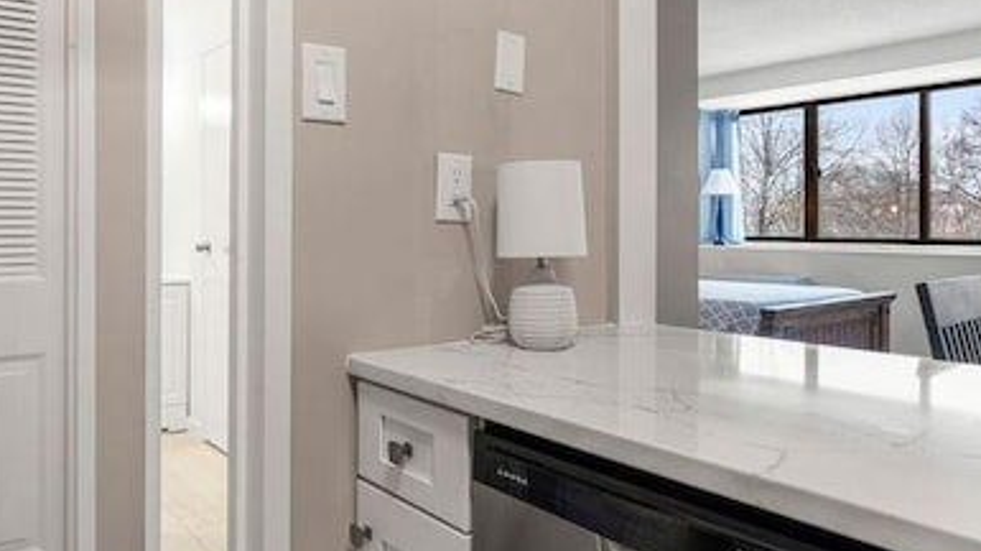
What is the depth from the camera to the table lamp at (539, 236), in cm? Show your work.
Opposite edges: (542, 159), (542, 350)
Physical size across the view ~ 32.7 cm
Size in the image = 350 - 159 = 191 px
Focal length ~ 820 px
Depth = focal length * physical size / size in the image = 820 * 32.7 / 191 = 140.4 cm
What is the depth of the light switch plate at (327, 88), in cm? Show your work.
Opposite edges: (324, 44), (324, 123)
Physical size across the view ~ 12.9 cm
Size in the image = 123 - 44 = 79 px
Depth = focal length * physical size / size in the image = 820 * 12.9 / 79 = 133.9 cm
